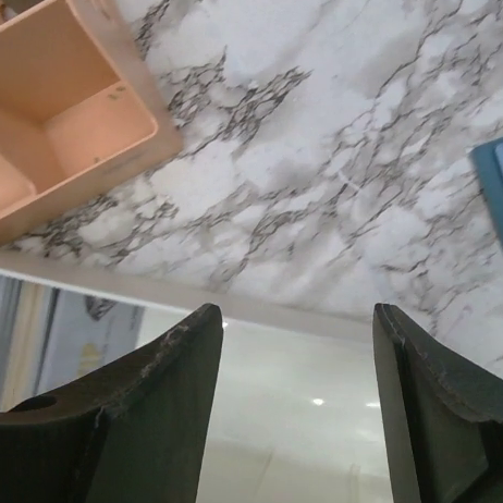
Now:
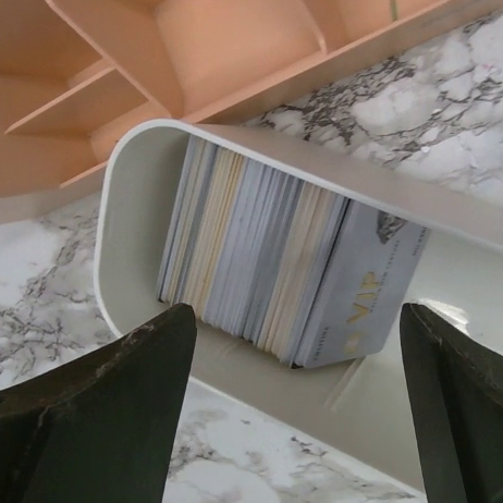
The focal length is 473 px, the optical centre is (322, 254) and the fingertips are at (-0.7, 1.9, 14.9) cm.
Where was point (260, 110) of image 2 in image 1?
[8, 238]
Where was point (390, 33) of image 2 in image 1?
[81, 178]
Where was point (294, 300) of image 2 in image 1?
[24, 373]
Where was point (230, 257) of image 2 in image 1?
out of view
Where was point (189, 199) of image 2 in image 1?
out of view
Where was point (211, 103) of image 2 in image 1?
out of view
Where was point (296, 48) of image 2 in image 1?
[17, 192]
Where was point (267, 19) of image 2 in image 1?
out of view
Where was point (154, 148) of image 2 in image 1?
out of view
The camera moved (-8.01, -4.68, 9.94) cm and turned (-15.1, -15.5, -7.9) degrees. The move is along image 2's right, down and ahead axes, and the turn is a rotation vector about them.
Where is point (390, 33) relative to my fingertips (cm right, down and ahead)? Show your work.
In image 1: (81, 178)
Lens distortion: small
Without the rotation = (81, 178) rotated by (15.1, 15.5, 7.9) degrees = (233, 30)
Shift in x = 233 - 390 = -157 px
Pixels from centre = 233 - 322 = -89 px
Depth = (focal length · move right - pixels from centre · move ahead) / shift = (473 · (-8.01) - (-89) · 9.94) / (-157) = (-3788.73 - (-884.66)) / (-157) = -2904.07 / (-157) = 18.5 cm
Right of the camera = (x - centre x) · depth / focal length = (390 - 322) · 18.5 / 473 = 2.7 cm
Down from the camera = (y - centre y) · depth / focal length = (33 - 254) · 18.5 / 473 = -8.6 cm
Offset = (right, down, depth) - fingertips = (2.7, -8.6, 18.5) - (-0.7, 1.9, 14.9) = (3.4, -10.5, 3.6) cm
If I closed now, would that point be between the fingertips? no
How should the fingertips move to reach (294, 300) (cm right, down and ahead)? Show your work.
In image 1: (24, 373)
Lens distortion: small
Without the rotation = (24, 373) rotated by (15.1, 15.5, 7.9) degrees = (180, 211)
Shift in x = 180 - 294 = -114 px
Pixels from centre = 180 - 322 = -142 px
Depth = (focal length · move right - pixels from centre · move ahead) / shift = (473 · (-8.01) - (-142) · 9.94) / (-114) = (-3788.73 - (-1411.48)) / (-114) = -2377.25 / (-114) = 20.9 cm
Right of the camera = (x - centre x) · depth / focal length = (294 - 322) · 20.9 / 473 = -1.2 cm
Down from the camera = (y - centre y) · depth / focal length = (300 - 254) · 20.9 / 473 = 2.0 cm
Offset = (right, down, depth) - fingertips = (-1.2, 2.0, 20.9) - (-0.7, 1.9, 14.9) = (-0.5, 0.1, 6.0) cm
If I closed now, would that point be between the fingertips? no
